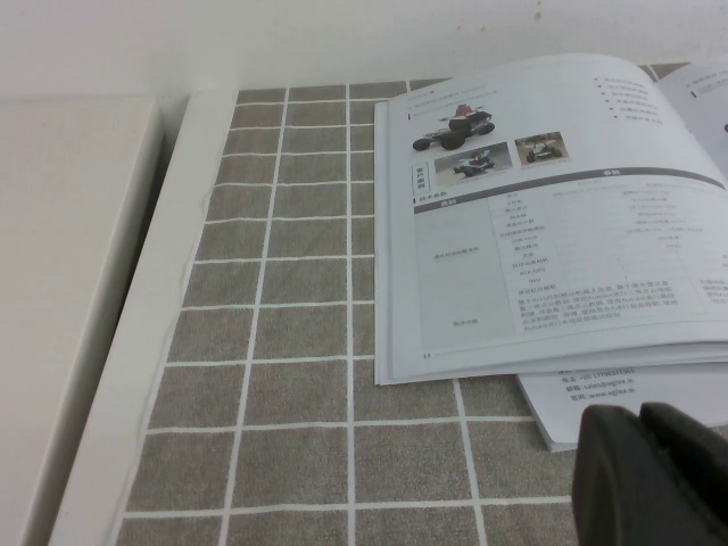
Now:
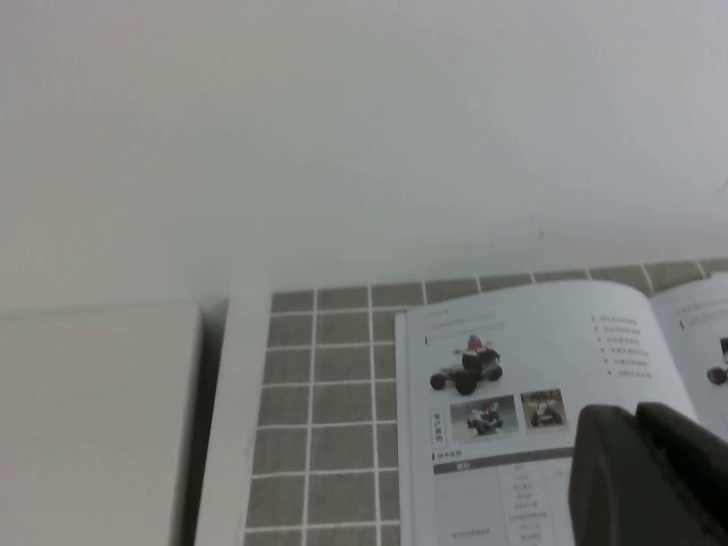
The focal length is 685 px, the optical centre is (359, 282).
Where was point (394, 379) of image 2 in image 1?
[372, 150]
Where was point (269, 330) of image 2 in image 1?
[233, 116]
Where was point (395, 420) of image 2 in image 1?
[372, 180]
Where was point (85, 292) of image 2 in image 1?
[28, 72]
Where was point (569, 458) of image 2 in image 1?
[571, 182]
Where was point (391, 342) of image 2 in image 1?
[370, 124]
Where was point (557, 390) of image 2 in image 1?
[557, 133]
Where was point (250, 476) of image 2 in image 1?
[204, 221]
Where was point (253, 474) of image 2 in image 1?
[207, 220]
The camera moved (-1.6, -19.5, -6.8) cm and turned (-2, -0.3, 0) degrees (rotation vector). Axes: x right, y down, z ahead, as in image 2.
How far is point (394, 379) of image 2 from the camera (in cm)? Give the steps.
Same point in image 1: (372, 150)
Lens distortion: small
Without the rotation = (372, 150) rotated by (2, 0.3, 0) degrees = (376, 125)
Shift in y = 125 − 379 = -254 px
Pixels from centre = 125 − 282 = -157 px
Depth = (focal length × move down − pixels from centre × move ahead) / shift = (685 × (-19.5) − (-157) × (-6.8)) / (-254) = (-13357.5 − 1067.6) / (-254) = -14425.1 / (-254) = 56.8 cm
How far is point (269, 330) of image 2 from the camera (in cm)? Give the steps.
Same point in image 1: (233, 116)
Lens distortion: small
Without the rotation = (233, 116) rotated by (2, 0.3, 0) degrees = (236, 91)
Shift in y = 91 − 330 = -239 px
Pixels from centre = 91 − 282 = -191 px
Depth = (focal length × move down − pixels from centre × move ahead) / shift = (685 × (-19.5) − (-191) × (-6.8)) / (-239) = (-13357.5 − 1298.8) / (-239) = -14656.3 / (-239) = 61.3 cm
